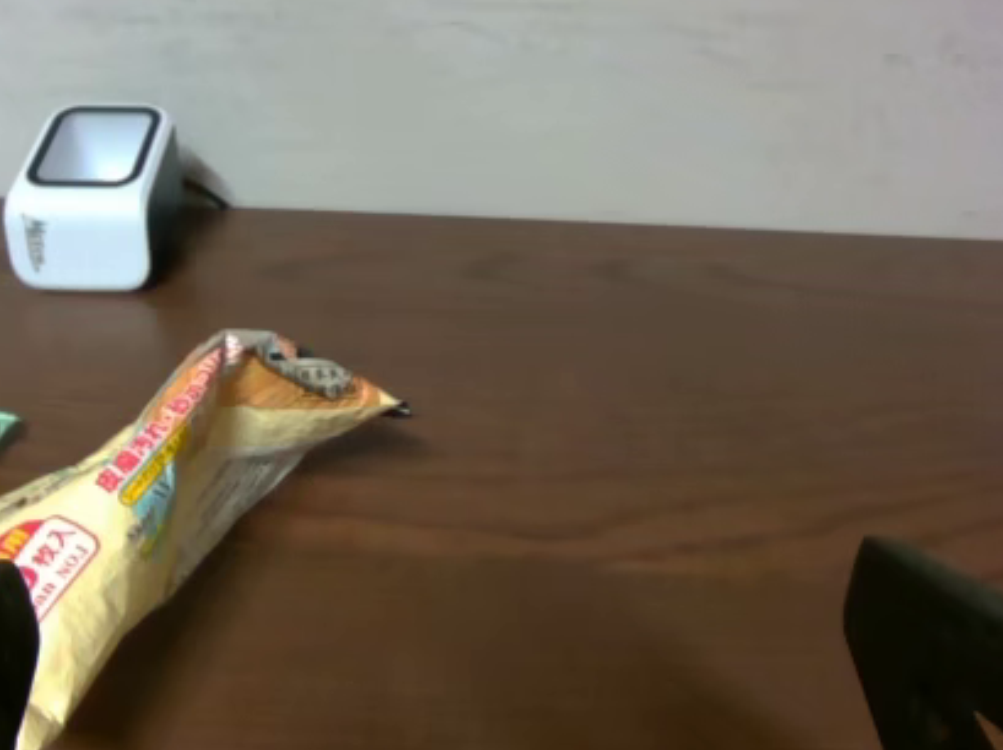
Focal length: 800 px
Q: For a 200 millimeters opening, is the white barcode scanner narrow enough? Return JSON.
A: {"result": true}
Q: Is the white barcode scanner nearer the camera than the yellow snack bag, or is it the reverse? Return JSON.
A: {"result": "yellow snack bag"}
